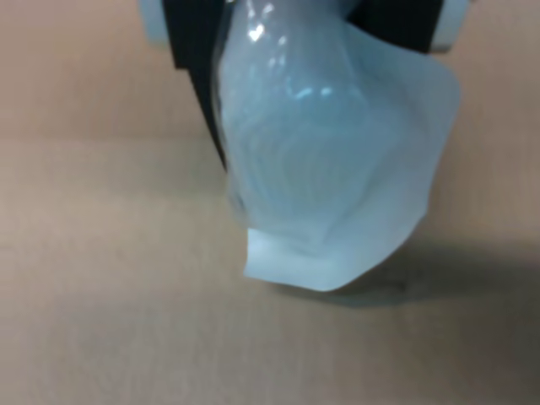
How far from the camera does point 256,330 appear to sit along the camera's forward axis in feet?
0.418

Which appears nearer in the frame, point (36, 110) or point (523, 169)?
point (523, 169)

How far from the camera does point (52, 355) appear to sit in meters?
0.130

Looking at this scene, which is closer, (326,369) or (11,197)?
(326,369)

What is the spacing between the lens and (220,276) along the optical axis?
134 millimetres

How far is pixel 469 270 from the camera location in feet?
0.423

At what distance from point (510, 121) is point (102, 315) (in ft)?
0.396

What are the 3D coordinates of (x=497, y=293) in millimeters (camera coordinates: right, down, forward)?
(54, 22, 126)

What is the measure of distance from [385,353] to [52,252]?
9.0 centimetres

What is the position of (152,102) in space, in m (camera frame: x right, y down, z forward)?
(-0.036, -0.030, 0.158)

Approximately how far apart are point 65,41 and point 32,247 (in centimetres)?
7.1

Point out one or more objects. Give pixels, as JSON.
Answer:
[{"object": "packet", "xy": [329, 177]}]

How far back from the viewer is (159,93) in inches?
6.26

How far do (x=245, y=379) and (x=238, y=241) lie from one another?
34 millimetres

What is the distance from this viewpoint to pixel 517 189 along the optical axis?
0.137 metres

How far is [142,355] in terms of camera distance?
12.8cm

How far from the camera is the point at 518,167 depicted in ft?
0.458
